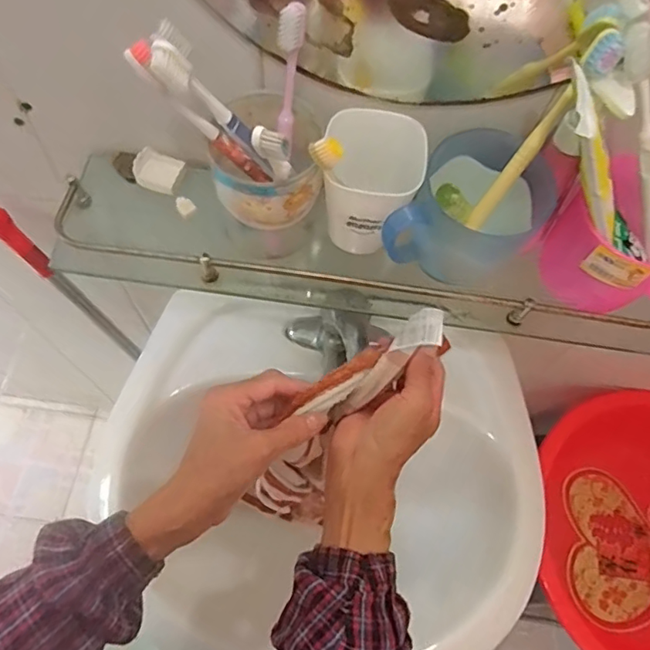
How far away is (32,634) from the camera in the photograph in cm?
29.8

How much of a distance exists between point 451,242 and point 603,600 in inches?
27.54

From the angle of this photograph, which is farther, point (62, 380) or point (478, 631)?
point (62, 380)

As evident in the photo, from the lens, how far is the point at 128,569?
0.322m

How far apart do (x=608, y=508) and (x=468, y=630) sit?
0.413 m

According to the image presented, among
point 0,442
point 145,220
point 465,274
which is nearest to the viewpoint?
point 465,274

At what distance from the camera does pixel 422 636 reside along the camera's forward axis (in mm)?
554

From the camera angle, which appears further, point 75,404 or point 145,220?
point 75,404

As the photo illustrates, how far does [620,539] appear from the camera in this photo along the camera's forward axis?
0.814 meters

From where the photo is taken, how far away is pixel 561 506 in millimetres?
837

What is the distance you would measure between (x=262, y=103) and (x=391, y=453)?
261mm

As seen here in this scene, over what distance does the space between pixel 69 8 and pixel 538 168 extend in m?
0.371

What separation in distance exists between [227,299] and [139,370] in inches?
5.26

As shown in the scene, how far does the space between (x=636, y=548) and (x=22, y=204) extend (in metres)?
0.956

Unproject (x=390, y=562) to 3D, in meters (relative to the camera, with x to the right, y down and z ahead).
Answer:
(0.043, 0.158, 0.356)

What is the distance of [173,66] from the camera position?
297mm

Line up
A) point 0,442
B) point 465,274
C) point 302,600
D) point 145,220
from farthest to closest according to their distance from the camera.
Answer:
point 0,442, point 145,220, point 465,274, point 302,600

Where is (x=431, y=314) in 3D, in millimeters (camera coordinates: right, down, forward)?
(76, -7, 381)

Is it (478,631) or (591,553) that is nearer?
(478,631)

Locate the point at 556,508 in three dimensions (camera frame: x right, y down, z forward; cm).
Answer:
(36.2, 28.7, 83.6)

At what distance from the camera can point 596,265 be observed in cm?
37.2

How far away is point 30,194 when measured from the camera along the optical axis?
56.8 cm

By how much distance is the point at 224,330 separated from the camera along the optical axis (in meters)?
0.634
